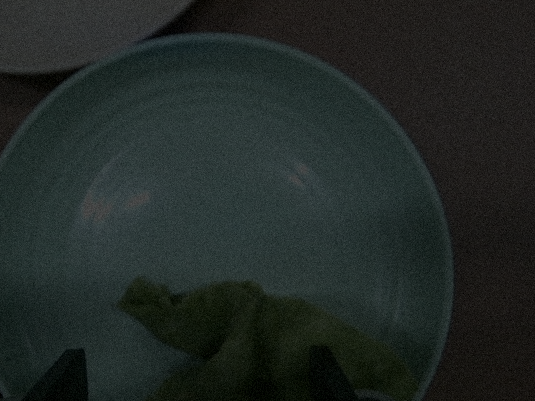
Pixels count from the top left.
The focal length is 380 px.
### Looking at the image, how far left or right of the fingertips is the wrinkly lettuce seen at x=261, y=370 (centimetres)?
2.5 cm right

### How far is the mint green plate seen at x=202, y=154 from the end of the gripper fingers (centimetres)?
~8.7 cm

